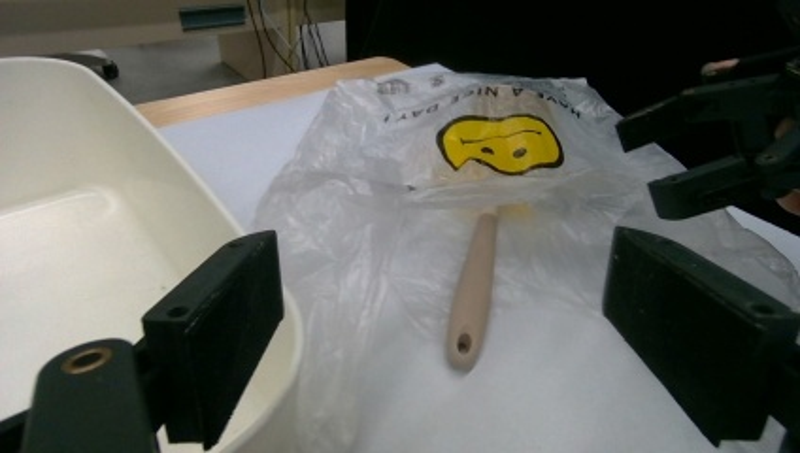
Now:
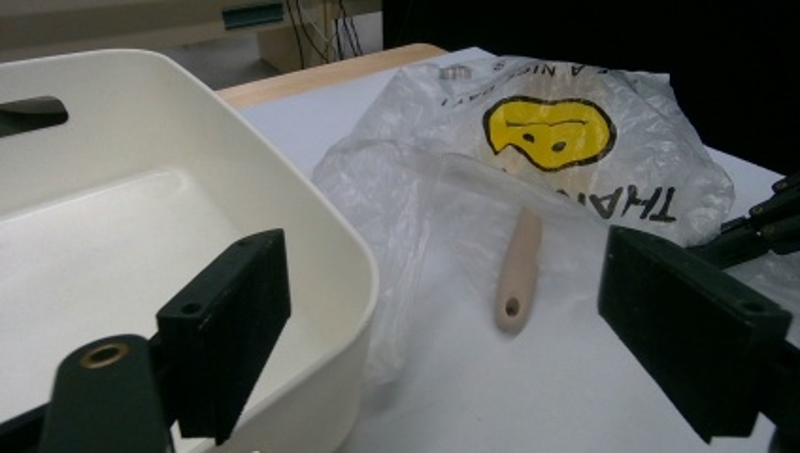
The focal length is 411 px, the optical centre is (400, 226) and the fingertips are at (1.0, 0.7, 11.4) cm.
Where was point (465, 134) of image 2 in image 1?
[420, 155]
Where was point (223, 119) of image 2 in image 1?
[144, 137]
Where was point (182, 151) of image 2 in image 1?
[107, 170]
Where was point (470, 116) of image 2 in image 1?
[422, 135]
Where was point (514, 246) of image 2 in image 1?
[466, 275]
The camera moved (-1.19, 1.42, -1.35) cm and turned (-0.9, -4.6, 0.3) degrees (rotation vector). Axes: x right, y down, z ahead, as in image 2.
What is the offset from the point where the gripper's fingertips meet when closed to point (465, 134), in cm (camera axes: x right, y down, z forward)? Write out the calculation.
In image 1: (420, 155)
Lens distortion: small, but the parallax is too slight for a reliable depth
Estimated depth ≈ 34.8 cm
Right of the camera = (x − centre x) × depth / focal length = (465 − 400) × 34.8 / 411 = 5.5 cm
Down from the camera = (y − centre y) × depth / focal length = (134 − 226) × 34.8 / 411 = -7.8 cm
Offset = (right, down, depth) − fingertips = (5.5, -7.8, 34.8) − (1.0, 0.7, 11.4) = (4.5, -8.5, 23.4) cm
Between the fingers? no
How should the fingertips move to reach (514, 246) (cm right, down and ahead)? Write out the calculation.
In image 1: (466, 275)
Lens distortion: small
Without the rotation = (466, 275) rotated by (0.9, 4.6, -0.3) degrees = (500, 269)
Shift in y = 269 − 246 = 23 px
Pixels from centre = 269 − 226 = 43 px
Depth = (focal length × move down − pixels from centre × move ahead) / shift = (411 × 1.42 − 43 × (-1.35)) / 23 = (583.62 − (-58.05)) / 23 = 641.67 / 23 = 27.9 cm
Right of the camera = (x − centre x) × depth / focal length = (514 − 400) × 27.9 / 411 = 7.7 cm
Down from the camera = (y − centre y) × depth / focal length = (246 − 226) × 27.9 / 411 = 1.4 cm
Offset = (right, down, depth) − fingertips = (7.7, 1.4, 27.9) − (1.0, 0.7, 11.4) = (6.7, 0.7, 16.5) cm
Between the fingers? no
